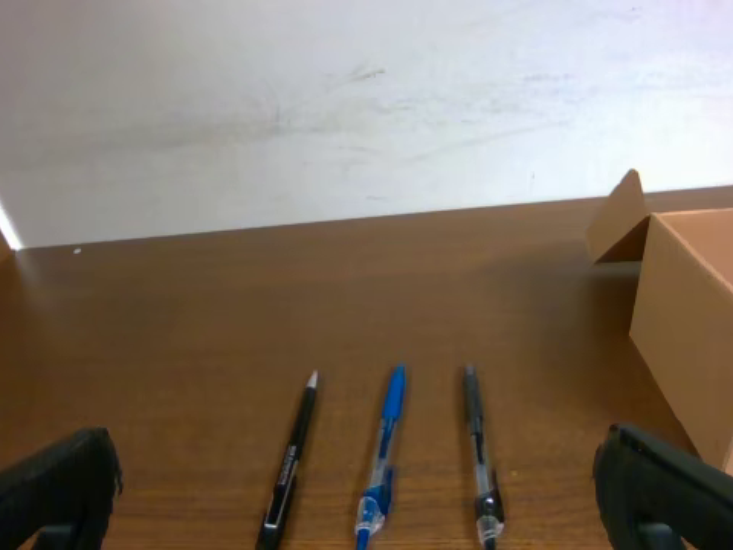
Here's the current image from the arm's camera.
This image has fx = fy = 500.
[request] Gripper needs to face the blue pen. What's the shift across and up/down? No need to be exact.
[reply] Right: 0.01 m; down: 0.16 m
[request] What offset, measured in the gripper's frame, separates the fingertips from the glossy black plastic marker near x=274, y=524? No need to be exact.
[reply] Left: 0.05 m; down: 0.17 m; forward: 0.11 m
[request] Along the approach direction, how far is the blue pen past the fingertips? No need to be exact.
[reply] 0.12 m
